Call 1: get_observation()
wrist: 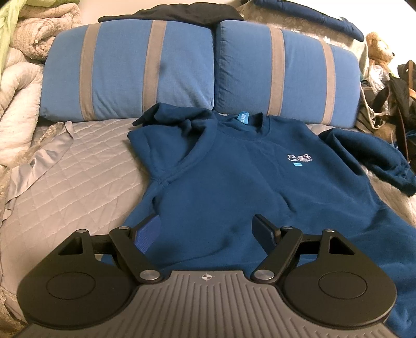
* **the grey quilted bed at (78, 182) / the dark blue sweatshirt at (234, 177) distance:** 302 mm
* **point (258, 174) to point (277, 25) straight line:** 626 mm
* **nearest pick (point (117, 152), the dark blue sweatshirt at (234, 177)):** the dark blue sweatshirt at (234, 177)
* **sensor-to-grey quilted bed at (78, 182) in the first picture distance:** 321 mm
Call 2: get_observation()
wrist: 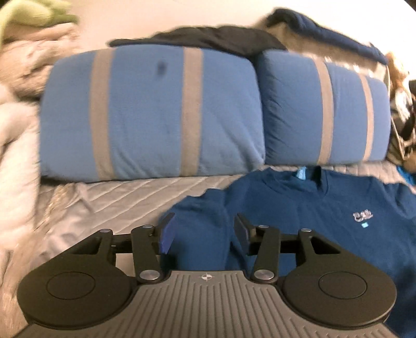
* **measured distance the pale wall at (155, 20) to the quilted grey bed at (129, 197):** 671 mm
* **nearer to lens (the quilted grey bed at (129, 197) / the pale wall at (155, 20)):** the quilted grey bed
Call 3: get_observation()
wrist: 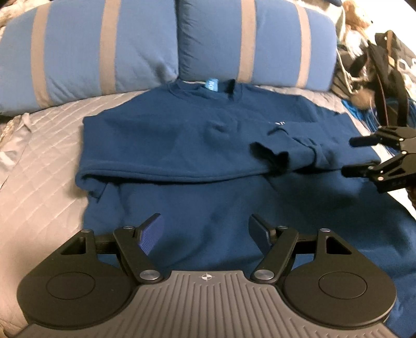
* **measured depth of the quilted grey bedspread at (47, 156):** 292 mm
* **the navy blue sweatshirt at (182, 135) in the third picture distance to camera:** 315 mm
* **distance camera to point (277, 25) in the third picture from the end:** 539 mm
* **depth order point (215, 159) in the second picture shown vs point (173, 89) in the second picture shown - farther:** point (215, 159) in the second picture shown
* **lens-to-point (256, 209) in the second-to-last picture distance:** 355 mm
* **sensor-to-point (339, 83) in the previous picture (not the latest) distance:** 433 mm
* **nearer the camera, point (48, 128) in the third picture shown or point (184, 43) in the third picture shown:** point (48, 128) in the third picture shown
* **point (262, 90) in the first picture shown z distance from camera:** 536 mm
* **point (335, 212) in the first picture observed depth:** 273 mm
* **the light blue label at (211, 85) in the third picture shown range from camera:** 461 mm
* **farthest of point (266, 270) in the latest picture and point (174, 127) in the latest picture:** point (174, 127) in the latest picture
